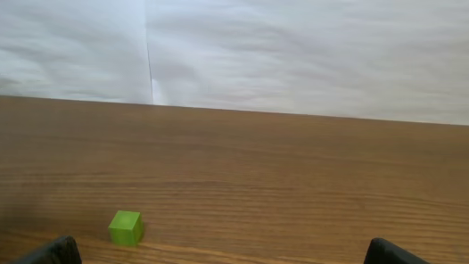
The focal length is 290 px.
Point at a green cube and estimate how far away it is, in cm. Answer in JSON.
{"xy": [126, 226], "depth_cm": 30.8}
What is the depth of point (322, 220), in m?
0.356
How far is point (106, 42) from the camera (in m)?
0.598
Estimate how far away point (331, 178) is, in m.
0.431
